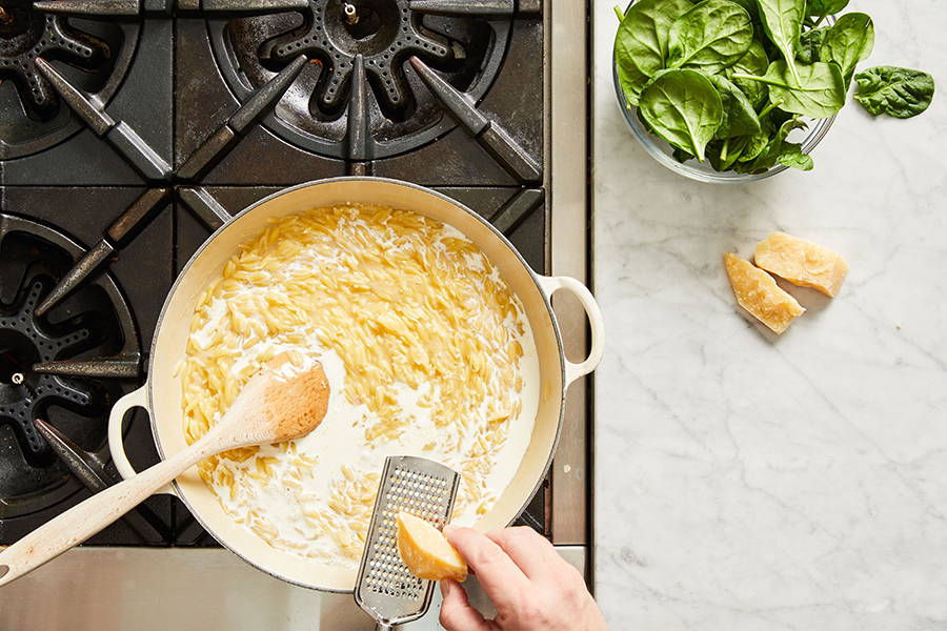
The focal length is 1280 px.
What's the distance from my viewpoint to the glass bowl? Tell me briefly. Close to 97.8 centimeters.
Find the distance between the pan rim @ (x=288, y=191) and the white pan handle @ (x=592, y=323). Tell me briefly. Around 23.9 centimeters.
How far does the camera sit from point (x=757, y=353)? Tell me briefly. The depth is 100.0 centimeters.
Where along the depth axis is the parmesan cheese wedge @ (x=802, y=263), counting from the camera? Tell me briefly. The parmesan cheese wedge @ (x=802, y=263) sits about 98.5 centimeters away.
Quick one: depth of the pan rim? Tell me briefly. 92.3 centimeters or so.
